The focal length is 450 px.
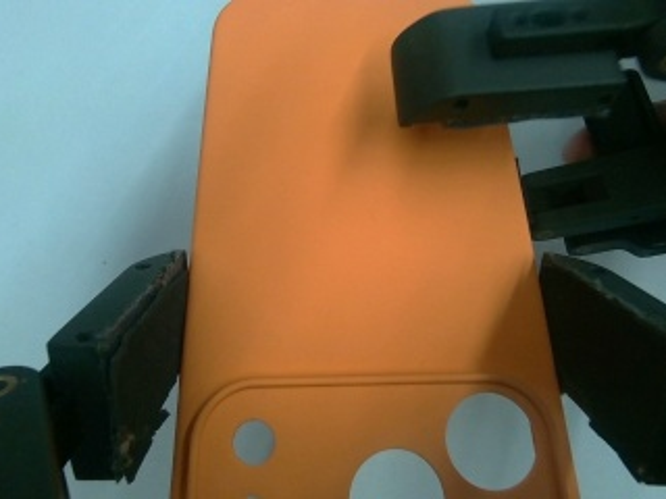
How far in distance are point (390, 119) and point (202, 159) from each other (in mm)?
40

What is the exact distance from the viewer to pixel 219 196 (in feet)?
0.292

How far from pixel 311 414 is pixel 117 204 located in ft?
0.511

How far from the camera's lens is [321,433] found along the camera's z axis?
74 millimetres

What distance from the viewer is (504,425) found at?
0.183 meters

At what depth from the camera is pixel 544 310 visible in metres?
0.087

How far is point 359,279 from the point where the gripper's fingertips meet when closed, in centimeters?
3.0

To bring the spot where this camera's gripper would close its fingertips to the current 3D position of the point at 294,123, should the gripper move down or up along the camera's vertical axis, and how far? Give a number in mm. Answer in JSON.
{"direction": "up", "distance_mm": 34}

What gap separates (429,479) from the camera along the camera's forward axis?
172 millimetres

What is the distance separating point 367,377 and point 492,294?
28mm

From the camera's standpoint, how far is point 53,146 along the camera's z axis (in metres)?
0.199

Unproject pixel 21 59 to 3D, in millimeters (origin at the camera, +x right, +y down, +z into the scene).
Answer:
(-150, -92, 213)

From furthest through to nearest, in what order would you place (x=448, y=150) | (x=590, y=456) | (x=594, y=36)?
(x=590, y=456) > (x=448, y=150) > (x=594, y=36)

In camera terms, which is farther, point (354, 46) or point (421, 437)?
point (354, 46)

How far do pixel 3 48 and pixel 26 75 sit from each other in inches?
0.82

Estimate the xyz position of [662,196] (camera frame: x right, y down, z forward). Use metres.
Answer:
(0.090, -0.014, 0.124)

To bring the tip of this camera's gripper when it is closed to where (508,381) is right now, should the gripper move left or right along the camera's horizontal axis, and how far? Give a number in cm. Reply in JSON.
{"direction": "right", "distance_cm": 2.4}

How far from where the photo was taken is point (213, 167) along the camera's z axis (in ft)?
0.300

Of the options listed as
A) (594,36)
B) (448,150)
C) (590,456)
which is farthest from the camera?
(590,456)

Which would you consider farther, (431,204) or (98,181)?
(98,181)

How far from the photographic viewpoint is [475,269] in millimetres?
85

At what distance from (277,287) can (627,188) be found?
0.349 ft

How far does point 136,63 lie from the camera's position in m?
0.220

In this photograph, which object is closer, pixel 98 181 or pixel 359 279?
pixel 359 279

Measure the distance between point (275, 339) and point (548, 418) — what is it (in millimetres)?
49

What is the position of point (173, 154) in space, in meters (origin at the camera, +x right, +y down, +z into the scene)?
(-0.073, -0.043, 0.205)

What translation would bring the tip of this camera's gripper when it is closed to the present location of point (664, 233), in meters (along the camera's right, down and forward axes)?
(0.092, -0.012, 0.023)
